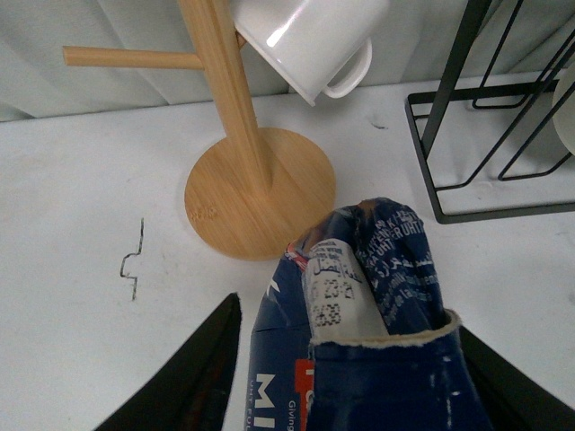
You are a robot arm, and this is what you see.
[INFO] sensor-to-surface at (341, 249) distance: 3 inches
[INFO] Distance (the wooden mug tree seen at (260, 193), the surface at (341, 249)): 9 inches
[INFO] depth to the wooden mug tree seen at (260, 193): 11 inches
